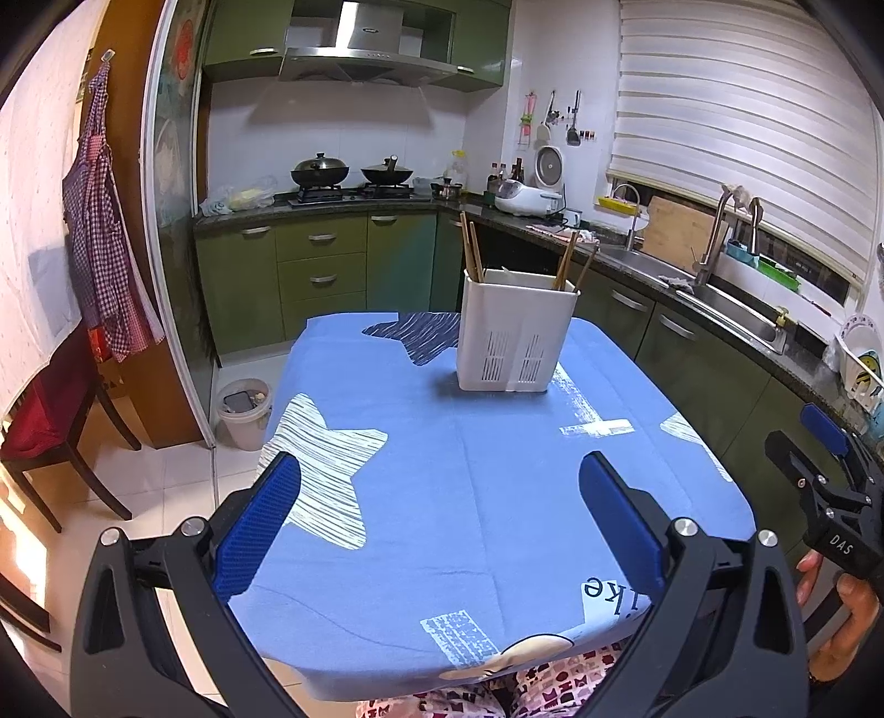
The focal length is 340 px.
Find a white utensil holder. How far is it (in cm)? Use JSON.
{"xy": [514, 320], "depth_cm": 41.5}
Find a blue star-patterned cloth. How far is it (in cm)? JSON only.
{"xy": [425, 335], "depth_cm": 60.4}
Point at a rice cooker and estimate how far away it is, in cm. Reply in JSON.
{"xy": [523, 200], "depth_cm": 151.1}
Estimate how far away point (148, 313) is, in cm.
79.0
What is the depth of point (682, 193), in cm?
110.9
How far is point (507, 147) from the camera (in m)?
1.814
